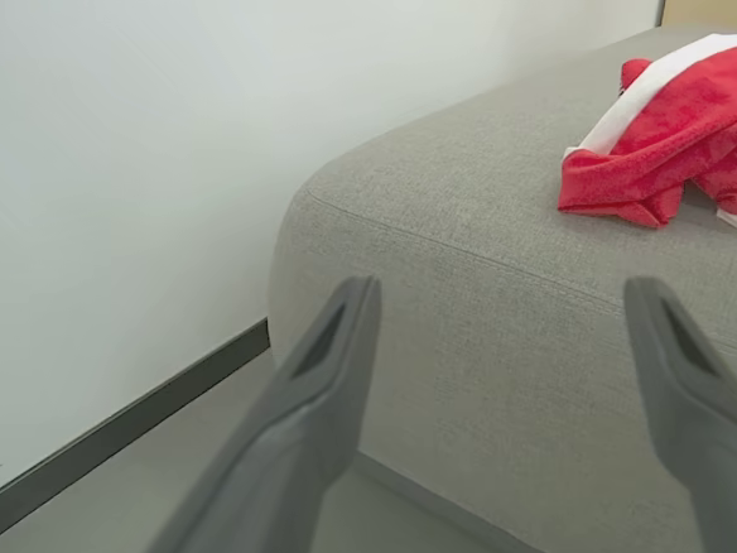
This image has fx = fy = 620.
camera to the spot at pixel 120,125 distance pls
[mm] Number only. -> 619
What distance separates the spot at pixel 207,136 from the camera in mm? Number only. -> 691
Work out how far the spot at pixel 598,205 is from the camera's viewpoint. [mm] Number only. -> 385
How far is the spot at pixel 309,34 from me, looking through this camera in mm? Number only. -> 746
